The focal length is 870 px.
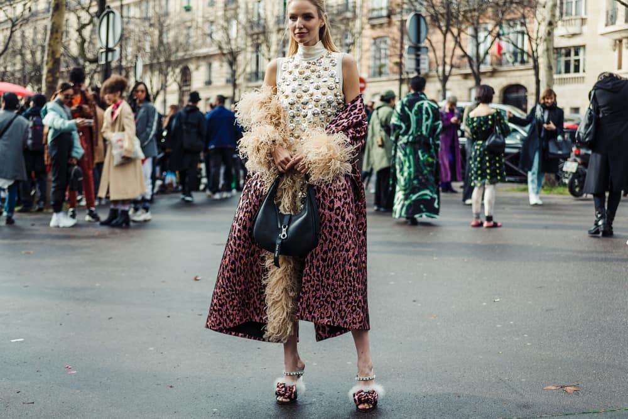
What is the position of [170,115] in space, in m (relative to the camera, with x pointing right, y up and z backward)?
(-3.04, 1.99, -18.33)

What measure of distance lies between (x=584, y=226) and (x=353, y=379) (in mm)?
8391

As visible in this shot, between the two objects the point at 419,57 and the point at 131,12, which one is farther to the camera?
the point at 131,12

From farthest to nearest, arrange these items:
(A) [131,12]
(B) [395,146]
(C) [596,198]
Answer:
(A) [131,12] > (B) [395,146] > (C) [596,198]

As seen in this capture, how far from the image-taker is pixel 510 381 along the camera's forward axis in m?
4.51

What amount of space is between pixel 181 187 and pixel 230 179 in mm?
1619

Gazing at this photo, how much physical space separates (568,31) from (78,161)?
37.4m

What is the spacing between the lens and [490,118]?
38.7 ft

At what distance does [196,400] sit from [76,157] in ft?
28.2

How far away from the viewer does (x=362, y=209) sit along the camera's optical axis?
168 inches

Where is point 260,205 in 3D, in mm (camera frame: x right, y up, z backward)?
(-257, 21, -4148)

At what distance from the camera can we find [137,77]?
80.6ft

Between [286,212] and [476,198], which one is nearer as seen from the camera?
[286,212]

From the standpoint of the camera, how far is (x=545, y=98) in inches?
589

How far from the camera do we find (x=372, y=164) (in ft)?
47.9

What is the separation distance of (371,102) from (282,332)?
17600 millimetres

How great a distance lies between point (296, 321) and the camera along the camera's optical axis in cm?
420

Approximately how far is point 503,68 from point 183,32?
21.9 meters

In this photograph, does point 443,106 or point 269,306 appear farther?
point 443,106

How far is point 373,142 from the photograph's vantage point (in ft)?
48.6

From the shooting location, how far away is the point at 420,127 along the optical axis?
39.2 feet

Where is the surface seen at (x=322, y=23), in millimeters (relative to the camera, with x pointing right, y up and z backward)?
(42, 917, -4270)

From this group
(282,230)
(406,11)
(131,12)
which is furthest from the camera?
(131,12)
